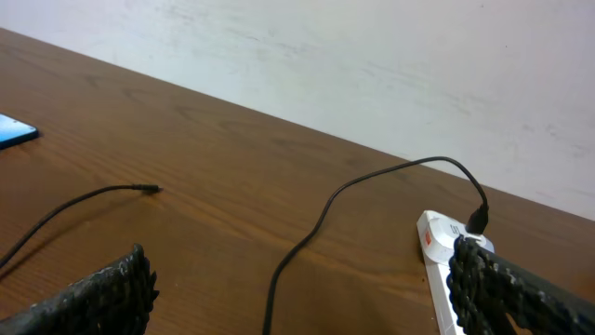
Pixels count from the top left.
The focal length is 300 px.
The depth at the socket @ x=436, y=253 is 33 cm.
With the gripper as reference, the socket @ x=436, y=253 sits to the right.
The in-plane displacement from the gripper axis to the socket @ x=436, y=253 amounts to 15 cm right and 15 cm down.
